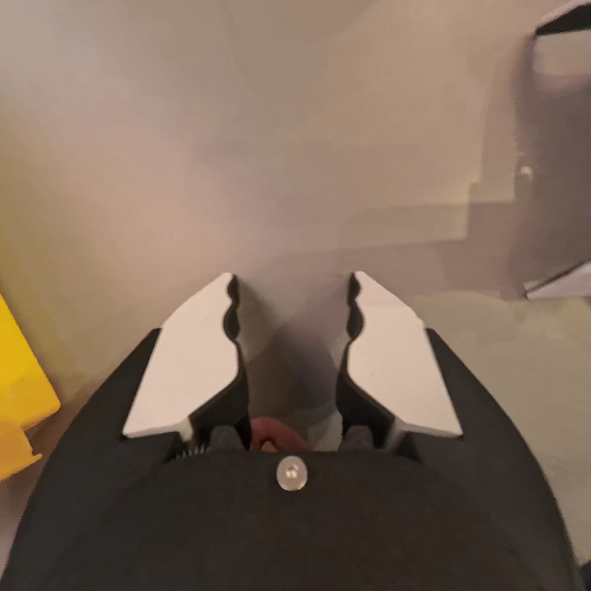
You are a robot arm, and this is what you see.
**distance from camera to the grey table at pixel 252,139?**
Close to 15.0 centimeters.

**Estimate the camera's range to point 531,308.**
Depth: 14.3 centimeters.

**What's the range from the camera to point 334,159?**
14.9 centimeters.

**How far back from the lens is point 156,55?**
I'd estimate 15.4 centimeters.

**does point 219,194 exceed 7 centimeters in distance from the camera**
yes

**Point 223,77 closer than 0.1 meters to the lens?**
no

